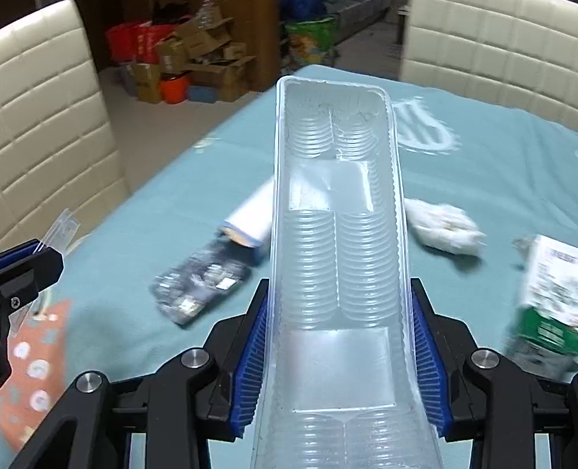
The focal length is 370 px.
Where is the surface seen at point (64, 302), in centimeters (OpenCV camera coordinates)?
(-19.3, 6.0, 26.5)

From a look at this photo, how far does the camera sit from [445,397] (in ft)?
0.23

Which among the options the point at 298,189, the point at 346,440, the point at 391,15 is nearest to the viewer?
the point at 346,440

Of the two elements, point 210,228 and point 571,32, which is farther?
point 571,32

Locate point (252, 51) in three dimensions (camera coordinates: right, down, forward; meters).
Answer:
(-0.265, -1.163, 2.127)

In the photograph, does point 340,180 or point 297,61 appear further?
point 297,61

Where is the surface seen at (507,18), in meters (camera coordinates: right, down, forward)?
(0.370, -0.376, 0.467)

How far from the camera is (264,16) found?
1.97m

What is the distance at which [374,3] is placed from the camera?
11.093ft

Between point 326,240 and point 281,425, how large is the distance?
0.239 ft

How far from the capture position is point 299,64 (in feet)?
8.03

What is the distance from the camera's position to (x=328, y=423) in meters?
0.11

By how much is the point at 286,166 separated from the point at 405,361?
93 millimetres

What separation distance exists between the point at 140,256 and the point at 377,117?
0.758 ft

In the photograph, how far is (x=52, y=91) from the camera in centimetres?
50.1

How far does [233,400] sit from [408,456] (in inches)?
2.67

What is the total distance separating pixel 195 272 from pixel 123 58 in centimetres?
262.7

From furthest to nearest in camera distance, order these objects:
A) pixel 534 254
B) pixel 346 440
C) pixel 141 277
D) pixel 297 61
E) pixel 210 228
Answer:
pixel 297 61 > pixel 210 228 > pixel 141 277 > pixel 534 254 > pixel 346 440

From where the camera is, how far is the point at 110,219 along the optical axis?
13.33 inches

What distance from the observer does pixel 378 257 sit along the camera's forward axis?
140 millimetres

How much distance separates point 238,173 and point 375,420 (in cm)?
30.3

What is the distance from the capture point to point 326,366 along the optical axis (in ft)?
0.41
